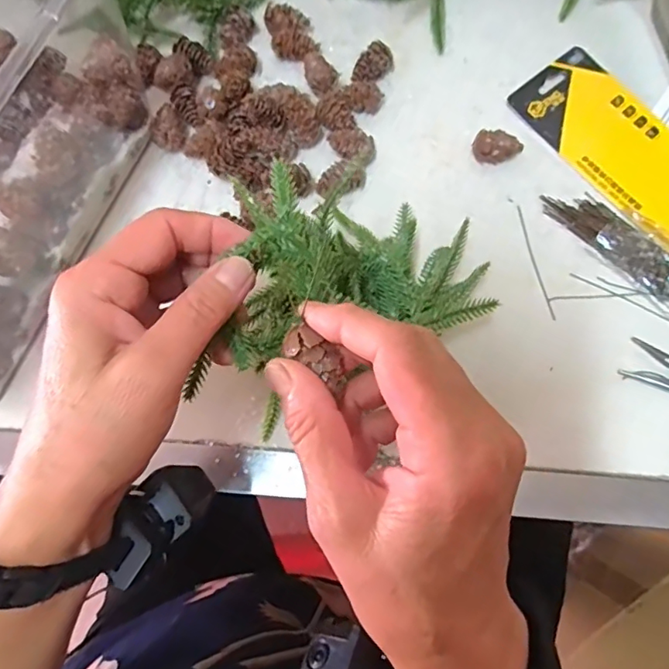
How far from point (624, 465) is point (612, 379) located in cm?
5.5

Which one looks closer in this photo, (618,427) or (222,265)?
(222,265)

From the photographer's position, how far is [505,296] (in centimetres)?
35.7

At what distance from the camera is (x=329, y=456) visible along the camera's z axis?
0.177 m

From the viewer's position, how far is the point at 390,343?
0.553ft

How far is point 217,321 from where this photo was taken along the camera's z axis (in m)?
0.203

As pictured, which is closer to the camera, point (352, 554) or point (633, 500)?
point (352, 554)

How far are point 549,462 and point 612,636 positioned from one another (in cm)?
54.8

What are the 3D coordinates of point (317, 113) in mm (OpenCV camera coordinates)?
(-12, -163, 381)

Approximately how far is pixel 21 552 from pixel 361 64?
1.242 feet

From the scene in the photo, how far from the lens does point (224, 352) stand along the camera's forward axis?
228 millimetres

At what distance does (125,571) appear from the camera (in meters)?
0.242

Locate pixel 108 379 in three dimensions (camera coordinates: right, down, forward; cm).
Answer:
(-8.0, 1.6, 18.3)

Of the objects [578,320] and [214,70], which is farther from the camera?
[214,70]

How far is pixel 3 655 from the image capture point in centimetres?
22.2

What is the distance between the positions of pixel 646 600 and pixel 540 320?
1.941ft

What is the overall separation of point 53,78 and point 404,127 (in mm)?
263

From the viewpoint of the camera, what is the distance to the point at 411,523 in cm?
15.9

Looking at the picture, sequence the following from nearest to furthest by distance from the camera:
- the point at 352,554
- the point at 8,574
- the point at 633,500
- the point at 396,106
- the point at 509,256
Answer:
1. the point at 352,554
2. the point at 8,574
3. the point at 633,500
4. the point at 509,256
5. the point at 396,106

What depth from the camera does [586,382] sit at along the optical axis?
34.0 cm

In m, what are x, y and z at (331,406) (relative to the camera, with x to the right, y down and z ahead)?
(-0.001, 0.026, 0.184)

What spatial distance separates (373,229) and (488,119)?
12.8 centimetres

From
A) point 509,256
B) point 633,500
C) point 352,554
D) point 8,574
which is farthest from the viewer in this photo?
point 509,256
